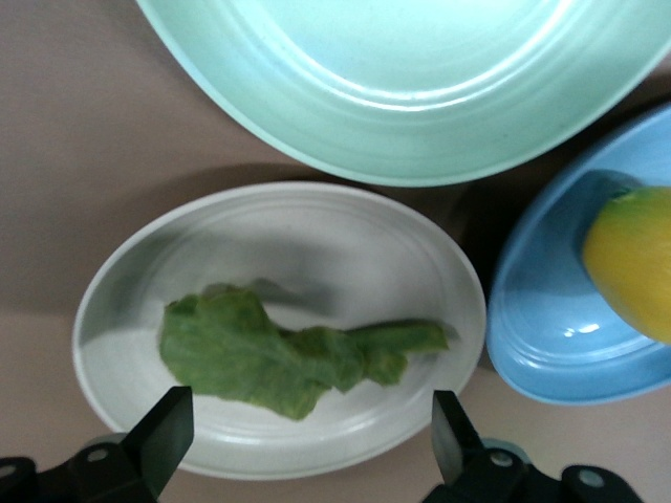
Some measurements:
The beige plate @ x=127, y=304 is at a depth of 18.3 centimetres.
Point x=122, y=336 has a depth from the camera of 18.8 centimetres.
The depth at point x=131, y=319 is 18.8 centimetres.
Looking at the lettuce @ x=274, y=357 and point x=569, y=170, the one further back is the lettuce @ x=274, y=357.
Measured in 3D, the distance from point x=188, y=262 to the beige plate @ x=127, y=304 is 3.3 centimetres.
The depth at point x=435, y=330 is 21.6 centimetres.
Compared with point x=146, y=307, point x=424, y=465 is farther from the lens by 13.1 centimetres.
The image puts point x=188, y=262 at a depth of 18.4 centimetres.
